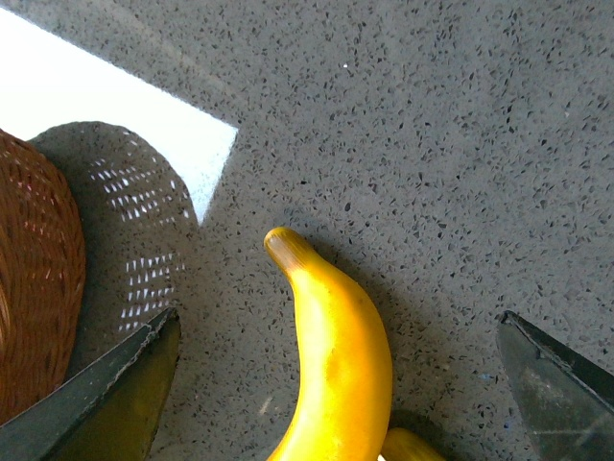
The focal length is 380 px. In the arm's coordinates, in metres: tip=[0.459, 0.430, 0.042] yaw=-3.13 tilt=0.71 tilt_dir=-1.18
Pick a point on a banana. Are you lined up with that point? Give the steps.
Banana: pixel (342, 413)
Where the gripper would land if lowered vertically: (368, 308)
Gap right in the image ~ -0.008 m
Gap up in the image ~ -0.039 m
Image right, in the arm's axes = (cos(yaw), sin(yaw)) = (cos(-3.13), sin(-3.13)) = (-1.000, -0.012)
Image up, in the arm's axes = (-sin(yaw), cos(yaw)) = (0.012, -1.000)
Move = gap right * image right + gap up * image up = -0.008 * (-1.000, -0.012) + (-0.039) * (0.012, -1.000) = (0.008, 0.039) m
New position = tip + move = (0.459, 0.430) + (0.008, 0.039) = (0.467, 0.469) m
Length of the move = sqrt(0.008**2 + 0.039**2) = 0.040 m
Lined up (within 0.02 m)? 0.040 >= 0.02, so no
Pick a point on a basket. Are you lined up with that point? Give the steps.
Basket: pixel (41, 235)
Where the gripper would land if lowered vertically: (368, 308)
Gap right in the image ~ -0.165 m
Gap up in the image ~ 0.032 m
Image right, in the arm's axes = (cos(yaw), sin(yaw)) = (cos(-3.13), sin(-3.13)) = (-1.000, -0.012)
Image up, in the arm's axes = (-sin(yaw), cos(yaw)) = (0.012, -1.000)
Move = gap right * image right + gap up * image up = -0.165 * (-1.000, -0.012) + 0.032 * (0.012, -1.000) = (0.165, -0.030) m
New position = tip + move = (0.459, 0.430) + (0.165, -0.030) = (0.624, 0.400) m
Length of the move = sqrt(0.165**2 + (-0.030)**2) = 0.168 m
Lined up (within 0.02 m)? 0.168 >= 0.02, so no
